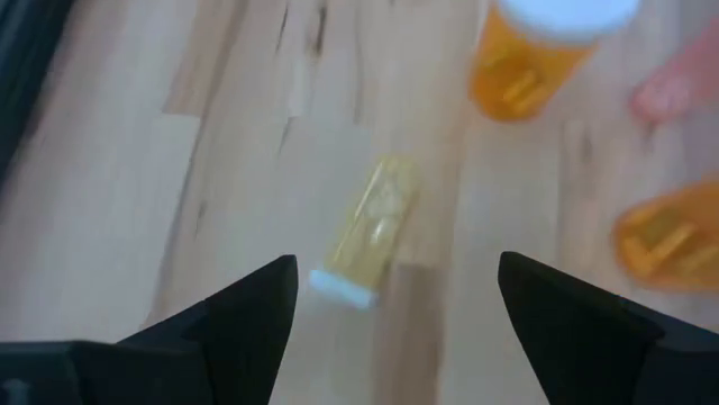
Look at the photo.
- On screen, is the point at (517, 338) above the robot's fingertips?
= no
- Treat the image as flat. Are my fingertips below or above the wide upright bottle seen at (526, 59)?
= below
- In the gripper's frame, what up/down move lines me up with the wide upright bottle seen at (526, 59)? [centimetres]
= 6.1 up
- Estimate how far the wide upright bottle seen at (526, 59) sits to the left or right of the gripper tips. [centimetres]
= 4.8 right
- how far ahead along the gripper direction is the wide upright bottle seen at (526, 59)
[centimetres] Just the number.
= 4.3
